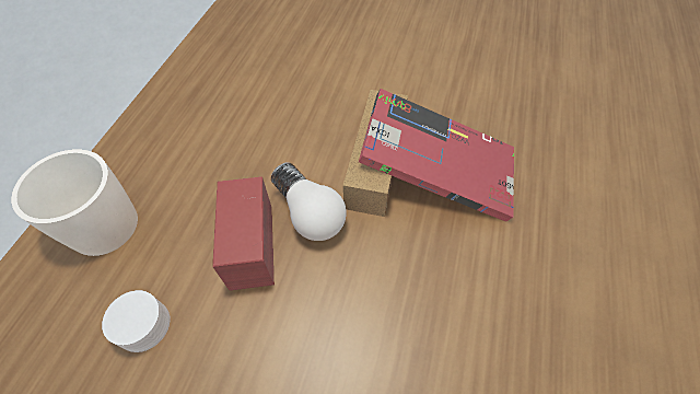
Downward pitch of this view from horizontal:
57°
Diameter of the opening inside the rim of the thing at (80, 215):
0.062m
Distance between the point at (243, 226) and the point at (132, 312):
0.103m
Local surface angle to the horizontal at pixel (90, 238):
85°
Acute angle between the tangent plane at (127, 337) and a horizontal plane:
1°
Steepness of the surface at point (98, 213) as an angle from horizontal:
87°
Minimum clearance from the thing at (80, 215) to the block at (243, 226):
0.080m
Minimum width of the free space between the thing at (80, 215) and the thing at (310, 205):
0.123m
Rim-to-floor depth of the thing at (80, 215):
0.058m
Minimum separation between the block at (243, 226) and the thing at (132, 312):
0.049m
